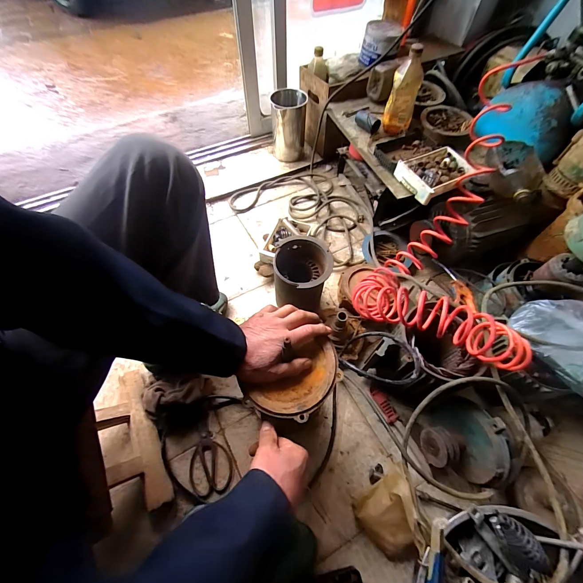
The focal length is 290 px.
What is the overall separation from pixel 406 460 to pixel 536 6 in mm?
1524

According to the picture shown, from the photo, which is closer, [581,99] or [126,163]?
[126,163]

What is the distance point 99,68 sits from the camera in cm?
151.4

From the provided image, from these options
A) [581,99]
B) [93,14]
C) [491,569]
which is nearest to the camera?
[491,569]

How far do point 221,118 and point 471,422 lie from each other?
59.11 inches

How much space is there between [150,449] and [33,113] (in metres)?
1.590

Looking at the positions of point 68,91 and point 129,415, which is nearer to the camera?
point 129,415

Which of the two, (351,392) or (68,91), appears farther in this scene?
(68,91)

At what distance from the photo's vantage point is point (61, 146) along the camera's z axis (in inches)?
45.67

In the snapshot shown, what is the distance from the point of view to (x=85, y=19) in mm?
1813

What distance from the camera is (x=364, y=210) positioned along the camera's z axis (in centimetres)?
108.1

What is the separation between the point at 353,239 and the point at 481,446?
2.257 ft

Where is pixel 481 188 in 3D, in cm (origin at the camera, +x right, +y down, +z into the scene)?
(53.4, -29.0, 80.5)

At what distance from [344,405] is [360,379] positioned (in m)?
0.080

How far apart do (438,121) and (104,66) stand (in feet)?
5.565

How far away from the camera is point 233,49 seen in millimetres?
1650

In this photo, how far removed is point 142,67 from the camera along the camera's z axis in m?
1.485

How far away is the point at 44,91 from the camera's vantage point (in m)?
1.355

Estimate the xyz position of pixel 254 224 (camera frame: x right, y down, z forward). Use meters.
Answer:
(-0.135, -0.246, 1.057)

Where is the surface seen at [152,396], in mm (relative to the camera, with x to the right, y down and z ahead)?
(-304, 230, 629)

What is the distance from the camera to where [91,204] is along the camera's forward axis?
380 millimetres

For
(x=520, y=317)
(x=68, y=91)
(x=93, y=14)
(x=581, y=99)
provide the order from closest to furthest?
(x=520, y=317), (x=581, y=99), (x=68, y=91), (x=93, y=14)

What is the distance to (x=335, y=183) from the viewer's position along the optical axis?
1175 millimetres
